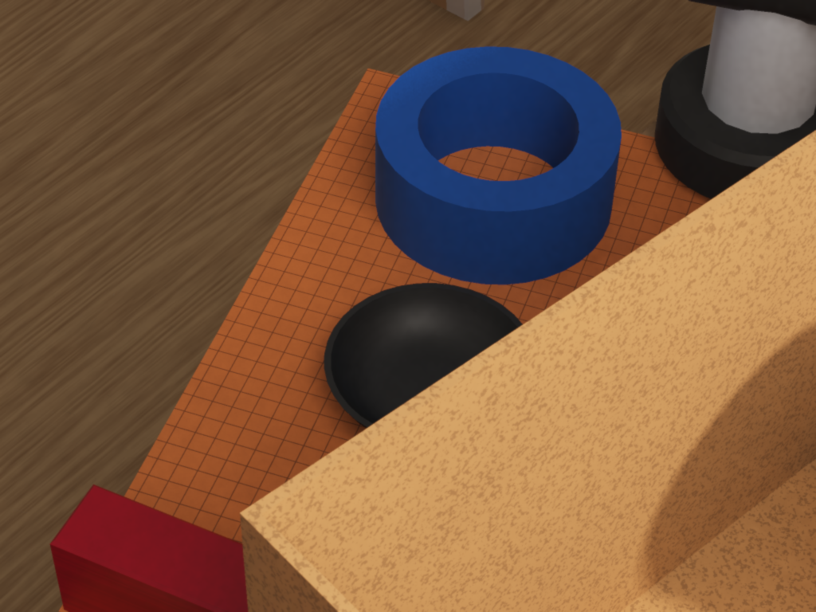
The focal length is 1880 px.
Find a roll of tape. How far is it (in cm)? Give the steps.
Position in the image: (489, 213)
Endpoints: (375, 161), (617, 170)
Size in pixels = √((617 − 375)² + (170 − 161)²) = 242 px
Real size ≈ 11.2 cm
Distance = focal length × real size / size in pixels = 1880 × 11.2 / 242 = 87.0 cm
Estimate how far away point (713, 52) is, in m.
0.90
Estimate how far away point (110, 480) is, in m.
1.85
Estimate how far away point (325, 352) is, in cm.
82.1
